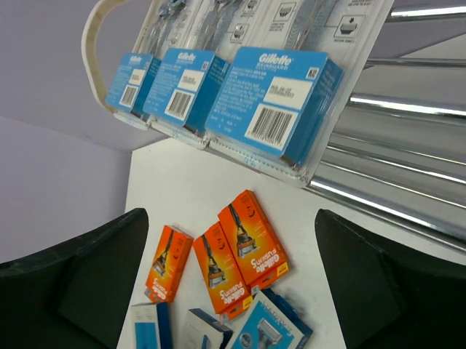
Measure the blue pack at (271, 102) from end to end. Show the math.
Physical size ~ 7.2 cm
Edge pixels: (251, 150), (294, 51)
Size in the image = sqrt((294 - 251)**2 + (150 - 51)**2) = 108 px
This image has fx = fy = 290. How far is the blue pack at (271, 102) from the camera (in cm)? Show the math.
Distance = focal length * physical size / size in the image = 290 * 7.2 / 108 = 19.3 cm
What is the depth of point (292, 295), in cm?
53.9
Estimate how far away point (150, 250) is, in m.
0.842
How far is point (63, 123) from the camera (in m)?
0.856
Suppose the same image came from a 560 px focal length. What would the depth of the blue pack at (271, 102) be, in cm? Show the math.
Distance = focal length * physical size / size in the image = 560 * 7.2 / 108 = 37.3 cm
